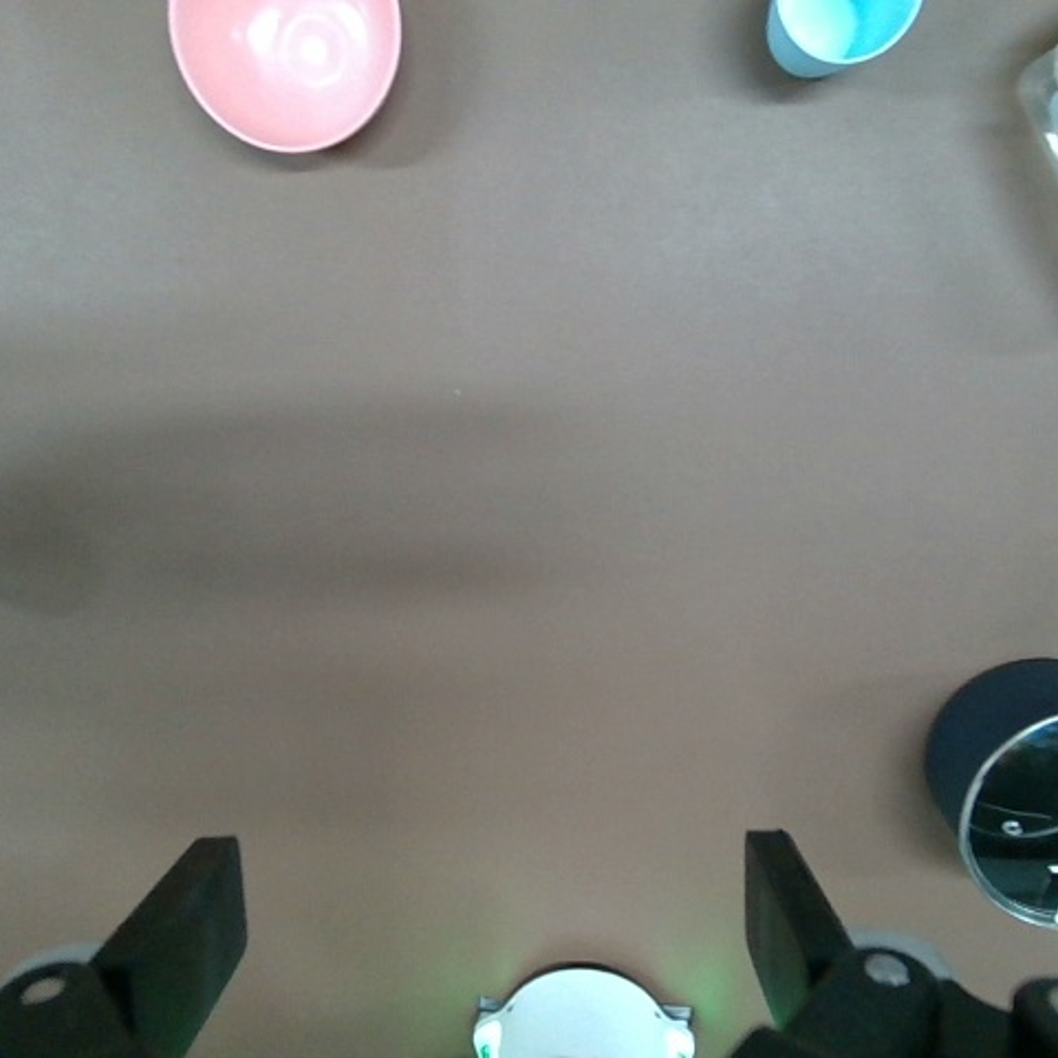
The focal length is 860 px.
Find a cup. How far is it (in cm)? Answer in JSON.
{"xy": [821, 38], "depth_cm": 51.2}
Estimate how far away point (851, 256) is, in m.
0.552
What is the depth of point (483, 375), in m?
0.586
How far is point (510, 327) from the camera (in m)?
0.576
